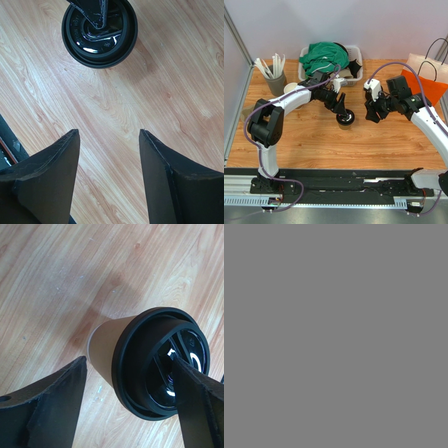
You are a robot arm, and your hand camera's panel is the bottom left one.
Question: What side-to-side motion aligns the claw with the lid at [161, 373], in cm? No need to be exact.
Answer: right by 2

